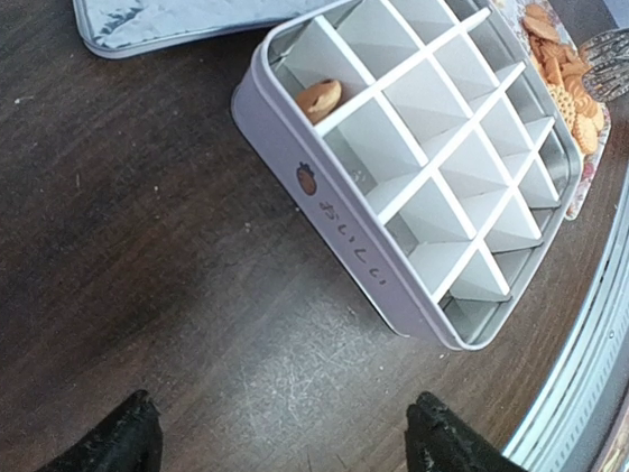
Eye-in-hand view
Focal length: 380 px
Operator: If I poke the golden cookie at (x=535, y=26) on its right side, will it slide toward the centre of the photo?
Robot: yes
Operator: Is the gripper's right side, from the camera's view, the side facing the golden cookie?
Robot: yes
